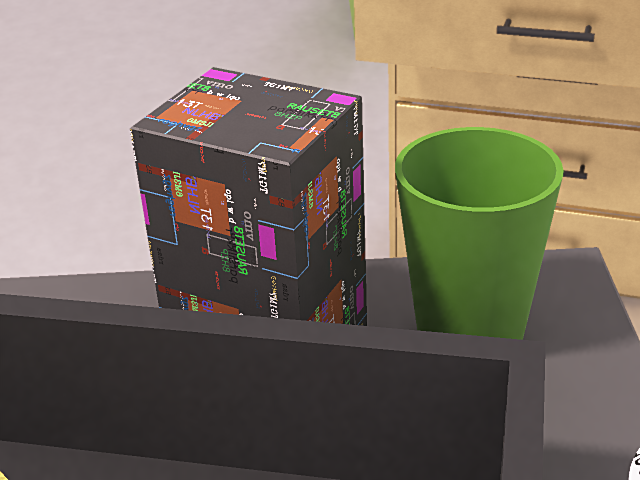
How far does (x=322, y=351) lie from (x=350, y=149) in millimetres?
90

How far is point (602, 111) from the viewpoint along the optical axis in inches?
65.12

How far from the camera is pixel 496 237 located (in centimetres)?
43.4

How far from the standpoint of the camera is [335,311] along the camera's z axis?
0.46 m

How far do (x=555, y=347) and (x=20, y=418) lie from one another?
0.25m

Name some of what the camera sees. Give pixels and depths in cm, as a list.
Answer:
- box (256, 199): 40.2 cm

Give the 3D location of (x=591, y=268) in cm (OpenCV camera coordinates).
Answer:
(14.2, 1.5, 54.5)

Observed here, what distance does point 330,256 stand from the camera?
17.25 inches

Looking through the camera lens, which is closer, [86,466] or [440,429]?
[440,429]

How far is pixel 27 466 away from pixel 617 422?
9.98 inches

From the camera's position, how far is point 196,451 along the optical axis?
0.43 meters

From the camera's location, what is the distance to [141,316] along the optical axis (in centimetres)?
40.6

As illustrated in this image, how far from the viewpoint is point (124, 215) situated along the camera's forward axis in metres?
2.14

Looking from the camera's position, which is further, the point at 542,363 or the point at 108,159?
the point at 108,159

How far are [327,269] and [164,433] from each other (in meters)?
0.10

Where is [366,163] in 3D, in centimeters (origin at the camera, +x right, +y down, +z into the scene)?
(10.1, -16.7, 227.1)

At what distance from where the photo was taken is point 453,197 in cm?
49.7

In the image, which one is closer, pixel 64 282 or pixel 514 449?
pixel 514 449
